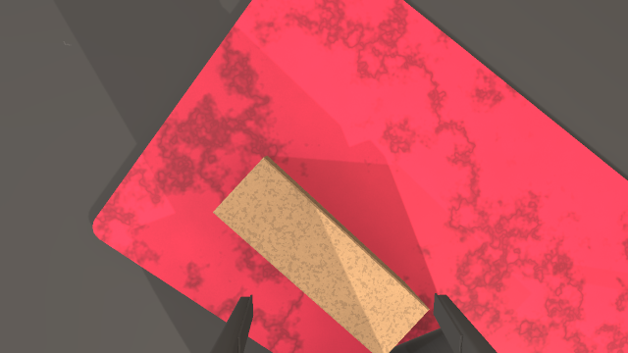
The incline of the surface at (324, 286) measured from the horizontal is 0°.
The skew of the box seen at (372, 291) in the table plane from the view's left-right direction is 43°.
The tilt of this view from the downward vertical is 6°.
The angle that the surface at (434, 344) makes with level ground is 82°.
